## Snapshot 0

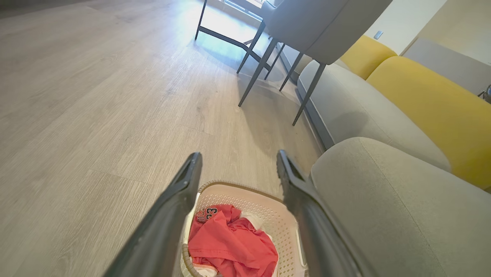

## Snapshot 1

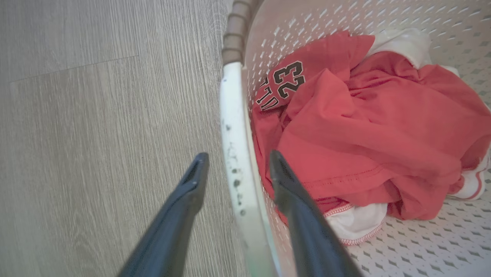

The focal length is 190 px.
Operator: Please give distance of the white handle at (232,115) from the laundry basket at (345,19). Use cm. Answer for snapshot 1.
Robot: Looks like 16.8 cm.
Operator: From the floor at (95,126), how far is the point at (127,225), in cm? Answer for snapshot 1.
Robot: Roughly 13.5 cm.
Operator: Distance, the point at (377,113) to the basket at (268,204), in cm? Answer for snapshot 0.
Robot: The distance is about 81.7 cm.
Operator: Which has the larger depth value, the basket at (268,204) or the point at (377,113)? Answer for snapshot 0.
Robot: It would be the point at (377,113).
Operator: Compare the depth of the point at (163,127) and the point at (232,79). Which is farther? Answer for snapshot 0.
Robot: the point at (232,79)
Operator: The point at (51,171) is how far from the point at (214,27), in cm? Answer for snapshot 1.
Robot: I get 29.3 cm.
